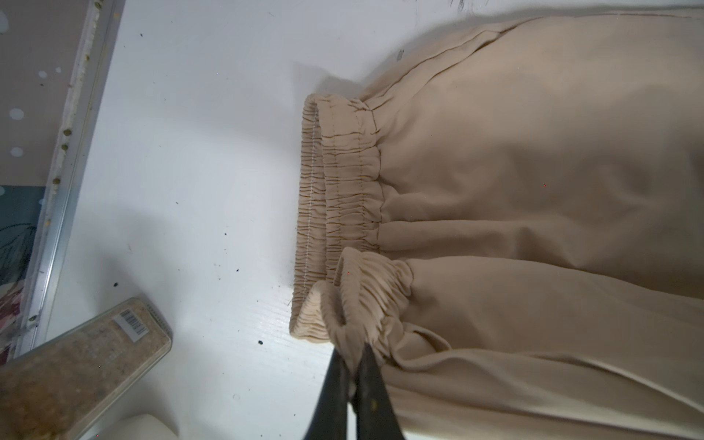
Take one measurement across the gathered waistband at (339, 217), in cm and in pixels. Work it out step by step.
True size ≈ 6.2 cm
Edges: (298, 215), (379, 220)
Size in the image = √((379 - 298)² + (220 - 215)²) = 81 px
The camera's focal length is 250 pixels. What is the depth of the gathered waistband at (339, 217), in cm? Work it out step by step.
Depth = focal length · true size / size in the image = 250 · 6.2 / 81 = 19.1 cm
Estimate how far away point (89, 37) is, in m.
0.22
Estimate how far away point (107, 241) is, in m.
0.19
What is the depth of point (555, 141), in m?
0.20
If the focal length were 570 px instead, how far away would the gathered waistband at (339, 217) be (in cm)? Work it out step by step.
Depth = focal length · true size / size in the image = 570 · 6.2 / 81 = 43.6 cm
